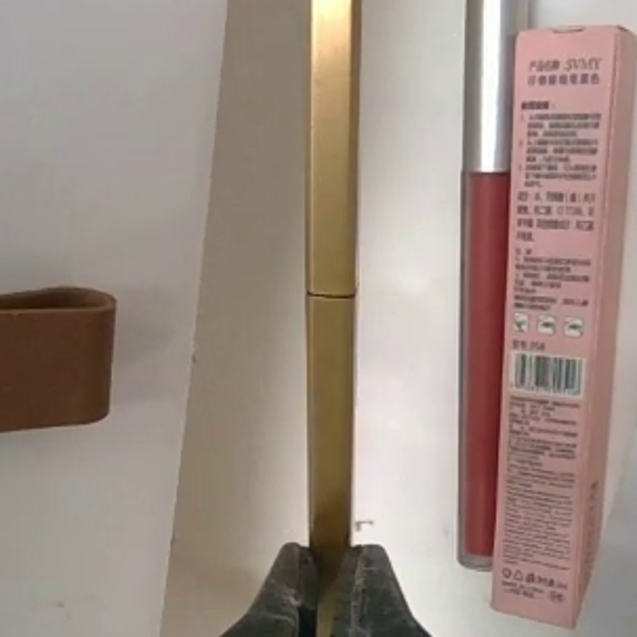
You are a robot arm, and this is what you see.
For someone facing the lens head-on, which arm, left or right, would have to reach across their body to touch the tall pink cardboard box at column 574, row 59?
Right.
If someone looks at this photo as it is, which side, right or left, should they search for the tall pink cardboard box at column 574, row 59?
Right.
